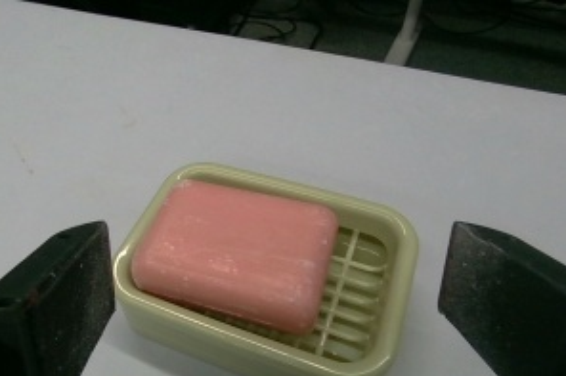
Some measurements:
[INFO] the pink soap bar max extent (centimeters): 7.4
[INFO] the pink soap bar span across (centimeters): 5.2
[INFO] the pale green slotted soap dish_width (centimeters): 12.1
